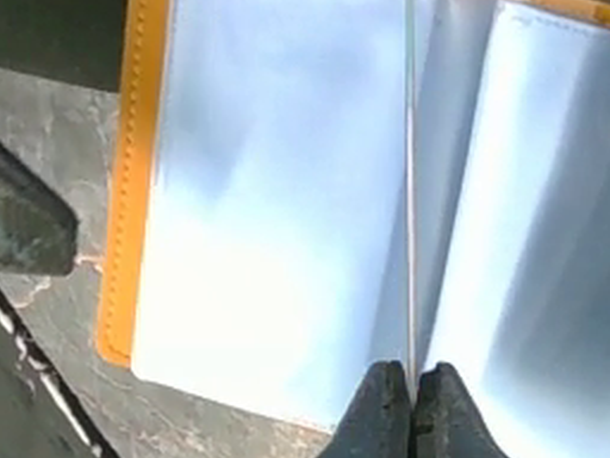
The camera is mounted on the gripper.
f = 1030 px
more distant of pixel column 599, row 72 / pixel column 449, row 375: Pixel column 599, row 72
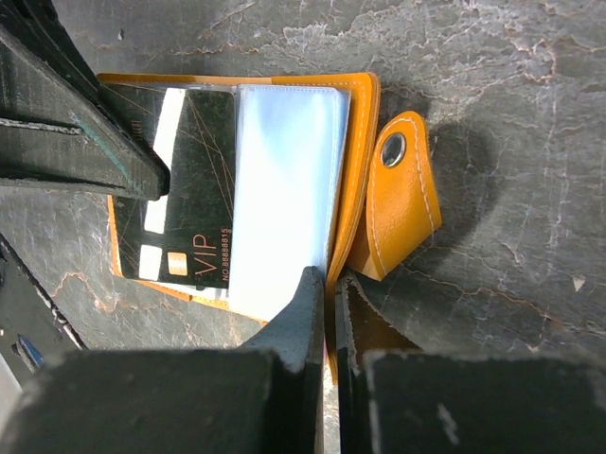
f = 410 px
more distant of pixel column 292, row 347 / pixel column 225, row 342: Pixel column 225, row 342
